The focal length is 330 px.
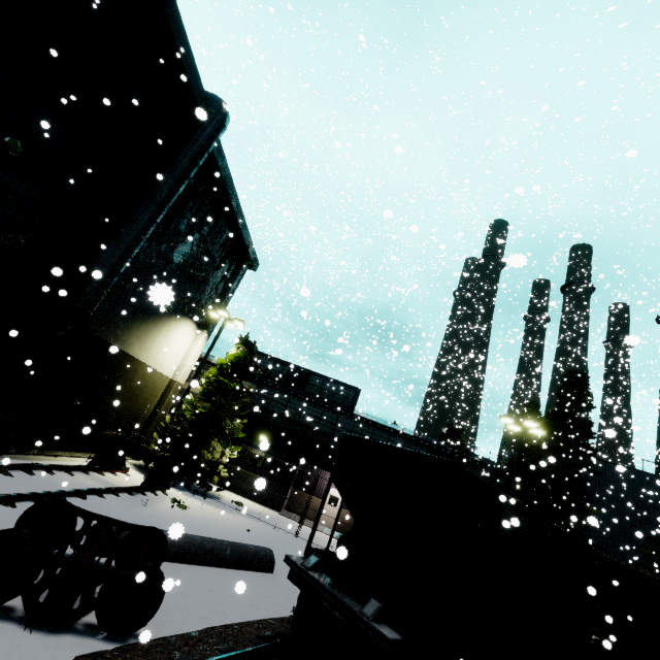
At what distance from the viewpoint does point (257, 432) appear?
23.5m

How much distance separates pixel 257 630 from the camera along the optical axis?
6.97m

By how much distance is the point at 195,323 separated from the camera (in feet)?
72.2

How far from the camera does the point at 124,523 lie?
748 centimetres

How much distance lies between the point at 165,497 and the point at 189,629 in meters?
9.33

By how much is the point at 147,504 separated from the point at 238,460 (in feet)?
34.9

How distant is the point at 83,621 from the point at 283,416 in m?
18.7

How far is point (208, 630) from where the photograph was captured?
6402mm

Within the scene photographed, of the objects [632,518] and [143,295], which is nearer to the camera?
[143,295]

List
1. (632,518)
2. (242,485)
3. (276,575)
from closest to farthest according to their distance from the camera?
(276,575)
(242,485)
(632,518)

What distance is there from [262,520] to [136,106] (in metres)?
19.7

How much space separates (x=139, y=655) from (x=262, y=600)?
4235 millimetres

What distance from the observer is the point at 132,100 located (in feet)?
37.4

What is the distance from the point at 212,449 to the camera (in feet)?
64.1

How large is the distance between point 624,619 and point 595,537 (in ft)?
67.4

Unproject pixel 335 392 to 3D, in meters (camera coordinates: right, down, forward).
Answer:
(0.48, 5.28, 27.92)

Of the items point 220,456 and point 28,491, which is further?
point 220,456

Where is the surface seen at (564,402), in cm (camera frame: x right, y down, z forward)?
(2124, 658, 2988)

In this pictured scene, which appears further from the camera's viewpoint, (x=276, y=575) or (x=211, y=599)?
(x=276, y=575)

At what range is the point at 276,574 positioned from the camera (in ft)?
35.2

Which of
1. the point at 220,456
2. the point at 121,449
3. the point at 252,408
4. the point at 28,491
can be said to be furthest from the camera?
the point at 252,408

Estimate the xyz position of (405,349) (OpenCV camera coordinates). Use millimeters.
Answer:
(1990, 501, 8664)

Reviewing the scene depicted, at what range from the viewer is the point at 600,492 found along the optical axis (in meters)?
30.2
